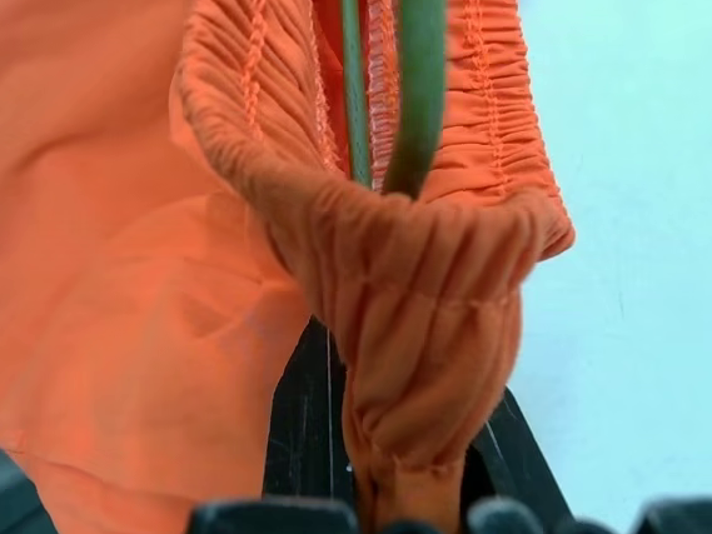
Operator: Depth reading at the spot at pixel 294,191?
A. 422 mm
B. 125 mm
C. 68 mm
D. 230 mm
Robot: C
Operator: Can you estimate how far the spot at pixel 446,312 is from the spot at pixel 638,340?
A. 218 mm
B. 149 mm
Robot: A
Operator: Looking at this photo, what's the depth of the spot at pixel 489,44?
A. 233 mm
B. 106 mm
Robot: B
